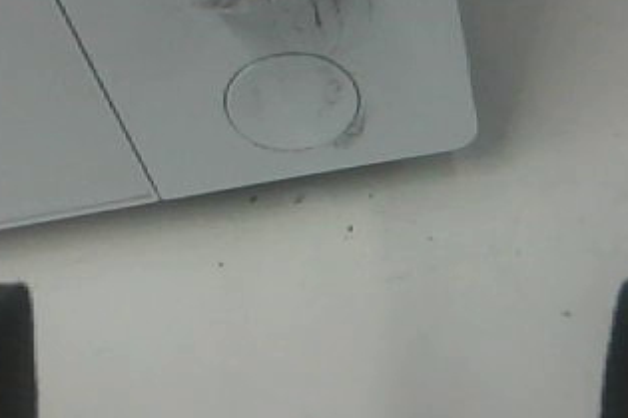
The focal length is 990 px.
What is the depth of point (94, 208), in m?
0.289
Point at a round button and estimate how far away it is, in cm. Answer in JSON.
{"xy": [292, 102], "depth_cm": 26.2}
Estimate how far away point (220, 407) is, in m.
0.257
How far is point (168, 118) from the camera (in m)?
0.265
